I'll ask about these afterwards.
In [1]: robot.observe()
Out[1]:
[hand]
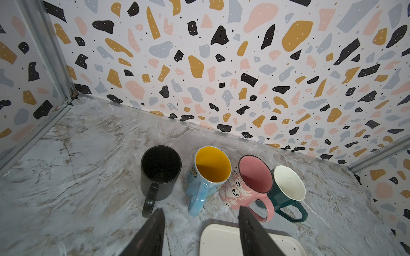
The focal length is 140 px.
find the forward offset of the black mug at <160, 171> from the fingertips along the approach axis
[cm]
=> 23.3
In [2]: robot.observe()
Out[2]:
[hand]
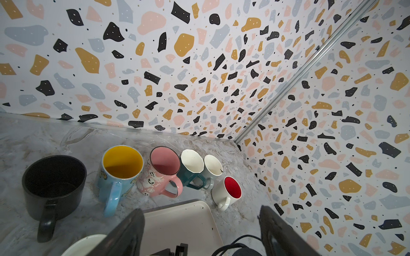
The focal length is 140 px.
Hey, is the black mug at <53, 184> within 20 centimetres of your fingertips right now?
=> no
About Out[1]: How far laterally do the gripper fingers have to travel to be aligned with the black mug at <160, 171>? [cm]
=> 10.4 to the left
